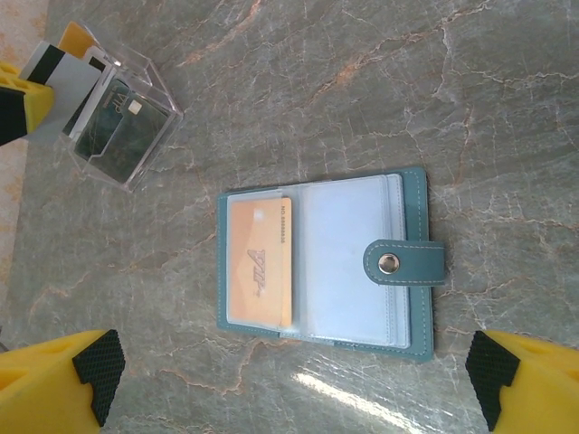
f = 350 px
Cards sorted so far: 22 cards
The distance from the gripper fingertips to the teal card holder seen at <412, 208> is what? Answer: 12.8 cm
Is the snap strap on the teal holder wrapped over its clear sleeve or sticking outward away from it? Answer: The strap is folded over the edge of the clear sleeve.
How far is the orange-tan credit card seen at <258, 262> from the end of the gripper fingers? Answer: 15.6 cm
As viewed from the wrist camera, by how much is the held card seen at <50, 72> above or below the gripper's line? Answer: 5.1 cm up
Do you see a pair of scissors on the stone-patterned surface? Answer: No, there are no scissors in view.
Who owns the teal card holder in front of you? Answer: Can't tell from the photo.
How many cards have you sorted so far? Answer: I have sorted 22 cards so far.
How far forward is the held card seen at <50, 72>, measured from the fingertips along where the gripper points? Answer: 24.1 cm
